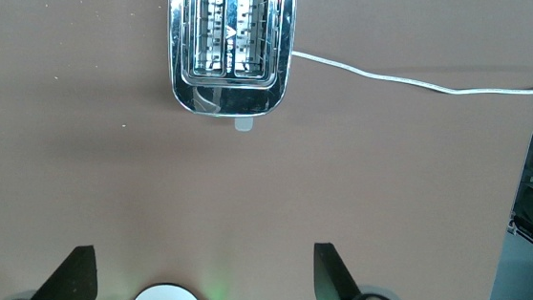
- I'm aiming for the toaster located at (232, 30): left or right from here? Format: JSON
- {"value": "right"}
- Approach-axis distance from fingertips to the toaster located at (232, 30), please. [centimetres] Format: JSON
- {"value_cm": 30}
